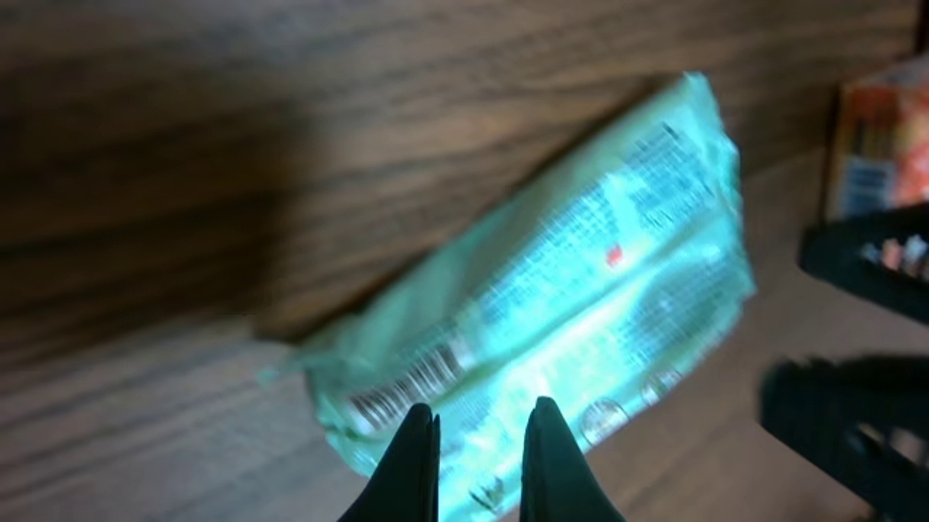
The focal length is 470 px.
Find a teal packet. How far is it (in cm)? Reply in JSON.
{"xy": [572, 305], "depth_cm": 11.7}
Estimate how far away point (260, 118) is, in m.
0.091
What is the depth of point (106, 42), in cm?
7.7
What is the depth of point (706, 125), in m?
0.128
